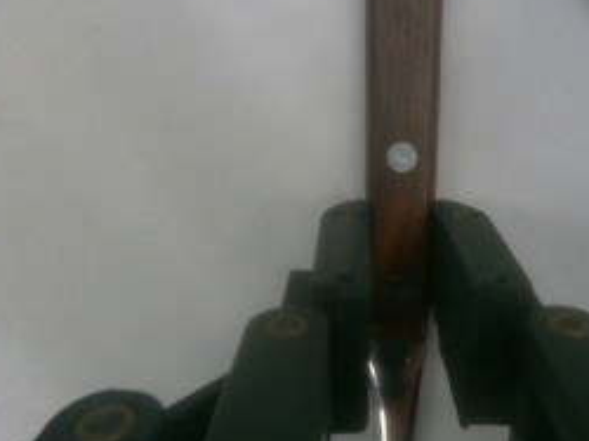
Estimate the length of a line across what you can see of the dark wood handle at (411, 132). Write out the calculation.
True size ≈ 1.1 cm
Opposite edges: (368, 132), (437, 132)
Size in the image = 437 - 368 = 69 px
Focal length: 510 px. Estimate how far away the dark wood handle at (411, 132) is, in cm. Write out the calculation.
Depth = focal length × true size / size in the image = 510 × 1.1 / 69 = 8.1 cm
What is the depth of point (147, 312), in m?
0.117
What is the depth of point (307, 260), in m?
0.114
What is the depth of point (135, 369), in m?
0.118
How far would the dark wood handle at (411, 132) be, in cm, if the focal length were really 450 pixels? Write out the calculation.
Depth = focal length × true size / size in the image = 450 × 1.1 / 69 = 7.2 cm
